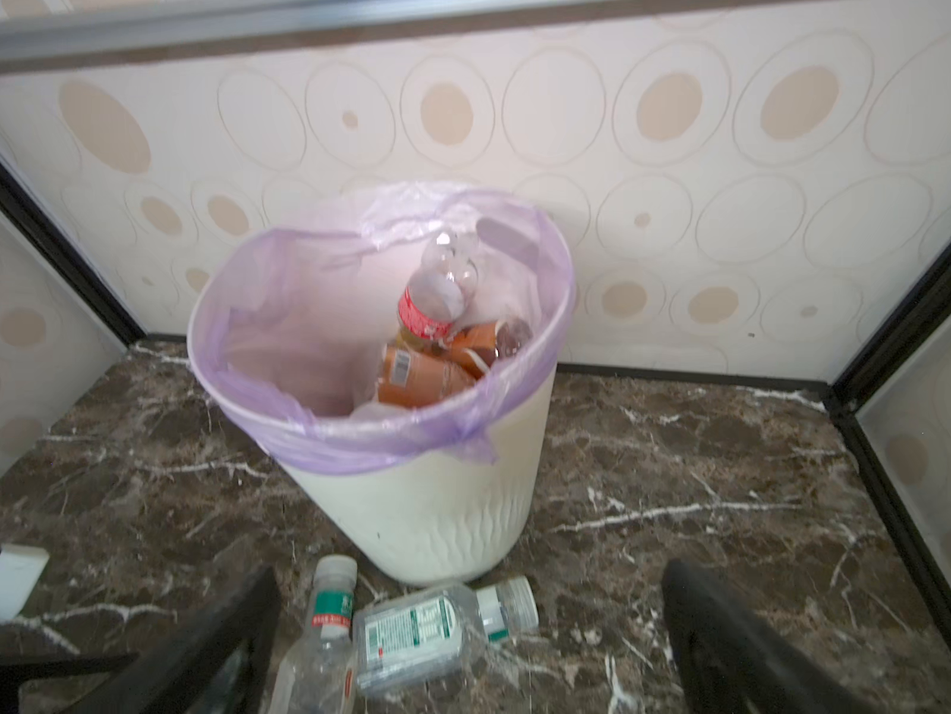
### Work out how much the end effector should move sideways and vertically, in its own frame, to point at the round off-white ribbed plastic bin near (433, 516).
Go 0.9 inches left and 5.1 inches down.

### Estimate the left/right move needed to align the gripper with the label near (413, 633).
Best guess: 1.8 inches left.

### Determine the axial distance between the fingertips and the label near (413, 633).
Around 5.5 inches to go.

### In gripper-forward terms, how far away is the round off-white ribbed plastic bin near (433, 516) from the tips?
5.4 inches in the pointing direction.

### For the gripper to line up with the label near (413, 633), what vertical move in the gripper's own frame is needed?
Nudge it 10.3 inches down.

